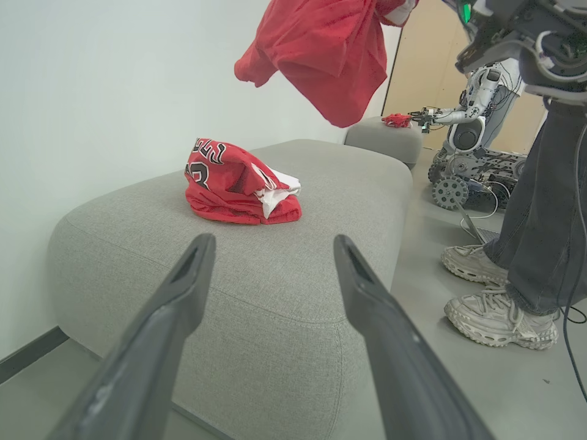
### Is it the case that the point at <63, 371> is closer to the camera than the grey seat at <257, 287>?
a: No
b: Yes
a

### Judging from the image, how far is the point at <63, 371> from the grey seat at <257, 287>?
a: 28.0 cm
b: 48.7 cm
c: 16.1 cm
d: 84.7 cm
b

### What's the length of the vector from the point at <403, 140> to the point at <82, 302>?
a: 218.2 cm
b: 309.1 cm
a

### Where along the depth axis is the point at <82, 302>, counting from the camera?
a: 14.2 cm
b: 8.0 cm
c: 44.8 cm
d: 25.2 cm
c

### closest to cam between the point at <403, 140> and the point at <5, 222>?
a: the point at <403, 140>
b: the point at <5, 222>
b

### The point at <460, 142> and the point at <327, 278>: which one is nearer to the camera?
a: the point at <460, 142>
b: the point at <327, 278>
b

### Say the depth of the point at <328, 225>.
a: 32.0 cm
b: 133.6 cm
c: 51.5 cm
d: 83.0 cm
c

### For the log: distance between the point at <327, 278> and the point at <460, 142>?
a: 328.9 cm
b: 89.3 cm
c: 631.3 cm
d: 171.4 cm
d

